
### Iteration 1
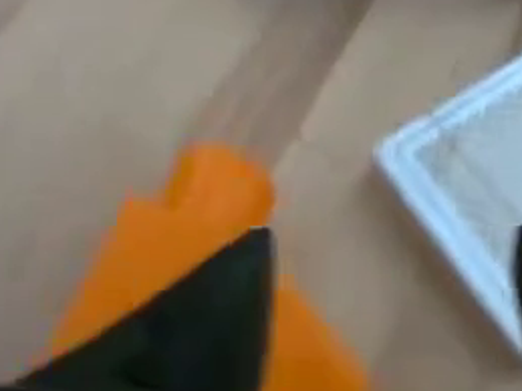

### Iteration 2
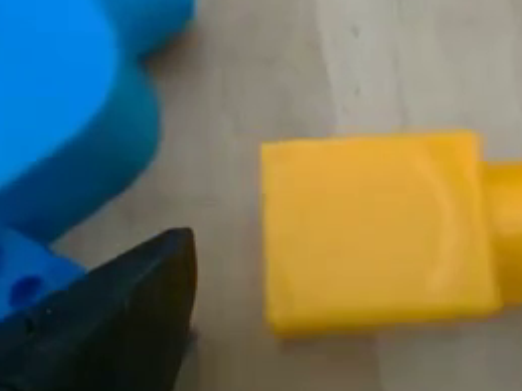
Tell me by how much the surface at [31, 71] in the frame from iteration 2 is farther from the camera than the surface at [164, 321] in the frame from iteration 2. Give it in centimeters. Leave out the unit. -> 2.5
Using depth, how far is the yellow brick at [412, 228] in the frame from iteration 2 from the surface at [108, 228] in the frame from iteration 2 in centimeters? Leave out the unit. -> 6.8
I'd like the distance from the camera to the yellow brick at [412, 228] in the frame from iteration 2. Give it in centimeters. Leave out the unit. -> 10.4
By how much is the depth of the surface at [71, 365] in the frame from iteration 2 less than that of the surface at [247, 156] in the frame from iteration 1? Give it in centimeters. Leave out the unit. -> 11.9
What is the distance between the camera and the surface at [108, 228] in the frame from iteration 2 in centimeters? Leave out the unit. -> 14.2
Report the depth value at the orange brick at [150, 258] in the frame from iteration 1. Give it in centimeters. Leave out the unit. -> 14.6
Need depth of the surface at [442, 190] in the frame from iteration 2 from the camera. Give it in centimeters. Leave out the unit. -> 10.5
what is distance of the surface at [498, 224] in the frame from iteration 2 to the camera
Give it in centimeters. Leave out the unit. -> 10.6
